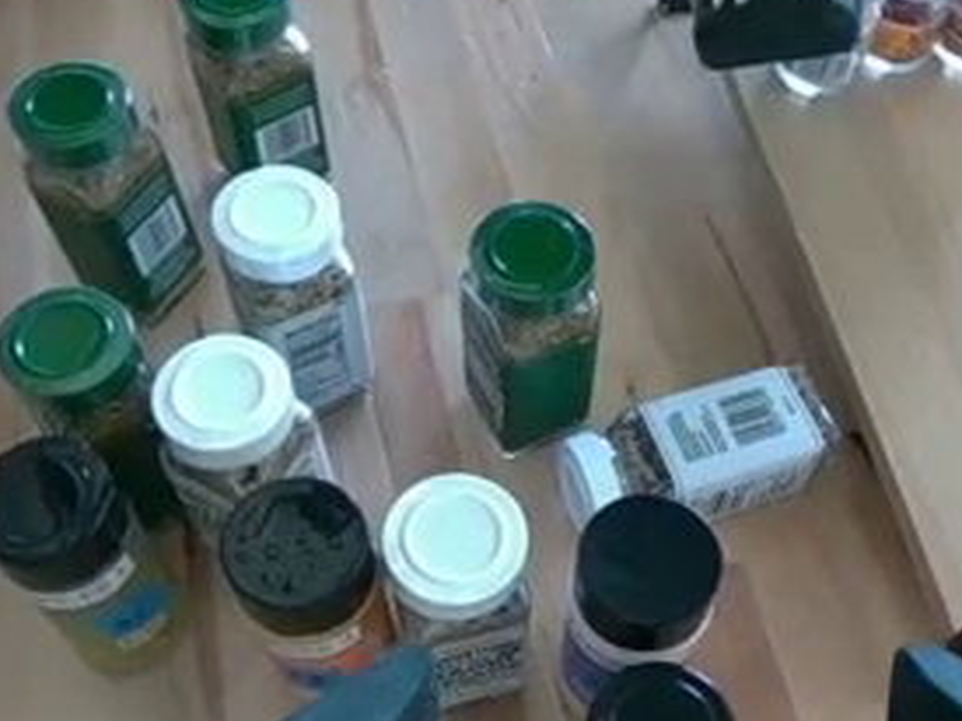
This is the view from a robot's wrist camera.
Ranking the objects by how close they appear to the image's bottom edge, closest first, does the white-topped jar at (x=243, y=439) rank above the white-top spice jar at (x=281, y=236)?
yes
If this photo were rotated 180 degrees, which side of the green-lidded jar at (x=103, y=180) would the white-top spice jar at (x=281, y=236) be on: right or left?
left
